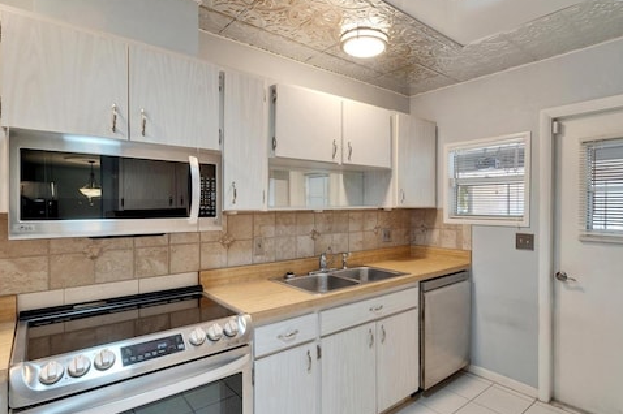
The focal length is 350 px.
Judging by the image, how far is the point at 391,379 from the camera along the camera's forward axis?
220 centimetres

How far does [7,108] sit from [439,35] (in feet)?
6.95

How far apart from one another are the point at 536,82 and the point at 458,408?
7.98 ft

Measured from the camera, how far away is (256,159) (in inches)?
79.8

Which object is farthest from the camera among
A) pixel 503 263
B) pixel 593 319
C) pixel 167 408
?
pixel 503 263

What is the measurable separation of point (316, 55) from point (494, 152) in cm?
159

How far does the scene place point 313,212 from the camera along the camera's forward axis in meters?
2.70

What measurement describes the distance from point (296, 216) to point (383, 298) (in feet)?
2.88

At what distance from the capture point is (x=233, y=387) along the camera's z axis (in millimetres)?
1615

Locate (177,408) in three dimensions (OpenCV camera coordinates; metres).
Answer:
(-0.53, 0.83, 1.47)

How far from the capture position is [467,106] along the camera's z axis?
283 centimetres

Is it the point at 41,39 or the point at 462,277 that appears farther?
the point at 462,277

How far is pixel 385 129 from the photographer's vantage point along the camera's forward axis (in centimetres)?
267

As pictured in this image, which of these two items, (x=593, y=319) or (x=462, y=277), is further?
(x=462, y=277)

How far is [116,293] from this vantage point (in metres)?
1.92

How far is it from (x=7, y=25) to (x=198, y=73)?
0.68 m

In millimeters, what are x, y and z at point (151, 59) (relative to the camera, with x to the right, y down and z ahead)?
(-715, -677, 1713)

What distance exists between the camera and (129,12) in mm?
1775

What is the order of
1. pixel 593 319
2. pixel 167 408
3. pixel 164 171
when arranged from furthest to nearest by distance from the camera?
pixel 593 319
pixel 164 171
pixel 167 408

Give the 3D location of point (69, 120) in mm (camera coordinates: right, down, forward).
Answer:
(-953, -345, 1534)

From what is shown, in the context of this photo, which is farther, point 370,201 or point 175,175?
point 370,201

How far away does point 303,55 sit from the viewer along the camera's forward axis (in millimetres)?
2554

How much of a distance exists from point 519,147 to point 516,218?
538mm
